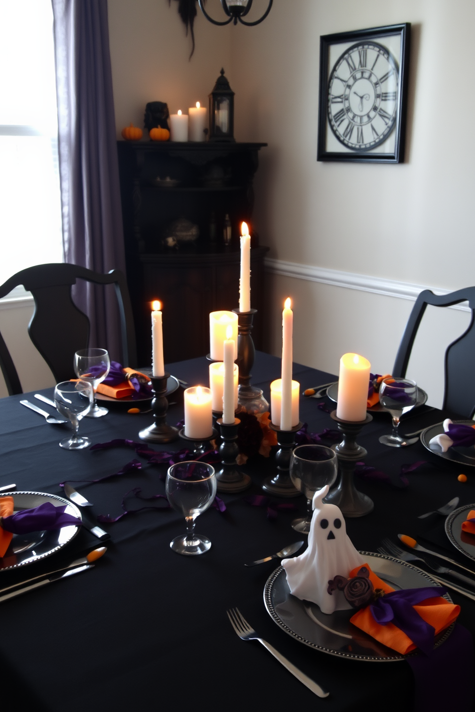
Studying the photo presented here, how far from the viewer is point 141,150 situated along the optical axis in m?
3.20

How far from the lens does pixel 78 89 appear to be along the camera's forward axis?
299 cm

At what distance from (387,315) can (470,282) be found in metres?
0.46

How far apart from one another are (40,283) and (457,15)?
1908 millimetres

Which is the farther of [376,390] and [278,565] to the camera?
[376,390]

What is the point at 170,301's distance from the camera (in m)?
3.37

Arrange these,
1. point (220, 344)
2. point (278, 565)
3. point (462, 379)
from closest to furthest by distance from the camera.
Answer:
point (278, 565) → point (220, 344) → point (462, 379)

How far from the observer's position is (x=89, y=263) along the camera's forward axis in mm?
3157

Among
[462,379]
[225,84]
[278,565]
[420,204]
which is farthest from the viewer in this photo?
[225,84]

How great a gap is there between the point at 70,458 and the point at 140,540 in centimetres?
39

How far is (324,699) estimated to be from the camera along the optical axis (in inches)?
31.1

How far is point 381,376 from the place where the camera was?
1.78 m

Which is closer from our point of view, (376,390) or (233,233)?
(376,390)

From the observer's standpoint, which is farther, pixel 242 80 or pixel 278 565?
pixel 242 80

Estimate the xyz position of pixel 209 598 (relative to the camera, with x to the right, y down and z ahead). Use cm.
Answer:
(-4, 36, 98)

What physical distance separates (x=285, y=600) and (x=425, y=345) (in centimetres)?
214

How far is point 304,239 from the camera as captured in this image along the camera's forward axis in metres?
3.45

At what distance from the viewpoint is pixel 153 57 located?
3.38 metres

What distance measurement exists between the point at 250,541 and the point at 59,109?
2512mm

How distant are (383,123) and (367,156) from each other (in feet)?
0.53

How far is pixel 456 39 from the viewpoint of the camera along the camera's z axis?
258 cm

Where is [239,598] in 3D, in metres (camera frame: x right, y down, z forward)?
(0.00, 0.36, 0.98)

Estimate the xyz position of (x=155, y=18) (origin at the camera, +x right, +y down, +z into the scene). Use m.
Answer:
(-0.42, -1.72, 3.33)
